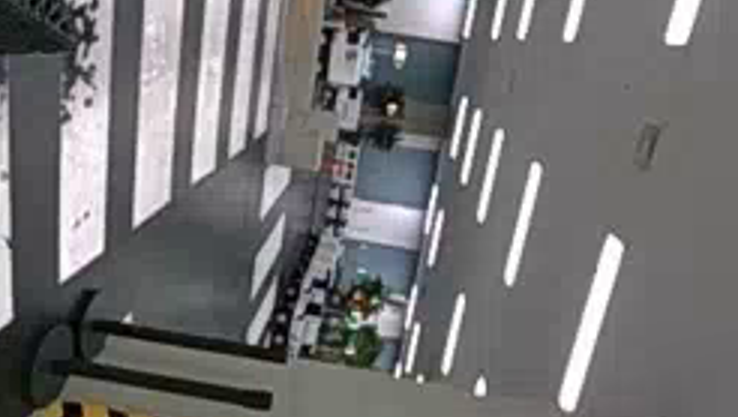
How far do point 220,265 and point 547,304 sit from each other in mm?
2660

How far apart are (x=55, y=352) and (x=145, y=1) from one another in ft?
5.11

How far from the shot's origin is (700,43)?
11.809 feet

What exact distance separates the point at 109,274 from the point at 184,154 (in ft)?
3.59

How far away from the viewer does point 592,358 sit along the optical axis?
415.4 centimetres

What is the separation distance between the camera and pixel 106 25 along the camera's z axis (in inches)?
98.57

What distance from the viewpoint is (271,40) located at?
19.492 feet

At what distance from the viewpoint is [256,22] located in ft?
16.91

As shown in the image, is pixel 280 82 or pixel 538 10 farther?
pixel 538 10

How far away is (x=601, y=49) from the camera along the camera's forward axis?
17.186 feet

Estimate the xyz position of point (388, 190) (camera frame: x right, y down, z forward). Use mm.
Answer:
(421, -405, 15361)

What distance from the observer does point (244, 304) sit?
6.77 metres

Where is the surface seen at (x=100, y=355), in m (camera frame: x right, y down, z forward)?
(-1.261, 0.690, 2.929)

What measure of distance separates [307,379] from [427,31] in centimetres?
1239.6

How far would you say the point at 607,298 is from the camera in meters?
4.14

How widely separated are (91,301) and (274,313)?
695.9 cm

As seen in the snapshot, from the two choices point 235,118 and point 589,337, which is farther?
point 235,118

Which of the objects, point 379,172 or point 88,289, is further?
point 379,172

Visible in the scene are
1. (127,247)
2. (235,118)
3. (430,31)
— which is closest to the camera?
(127,247)

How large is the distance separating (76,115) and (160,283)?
157.0 cm

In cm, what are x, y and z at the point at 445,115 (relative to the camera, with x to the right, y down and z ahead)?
(165.9, -204.7, 1474.1)

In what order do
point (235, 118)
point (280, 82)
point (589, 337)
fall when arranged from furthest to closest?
point (280, 82) > point (235, 118) > point (589, 337)

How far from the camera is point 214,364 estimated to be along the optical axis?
3048mm
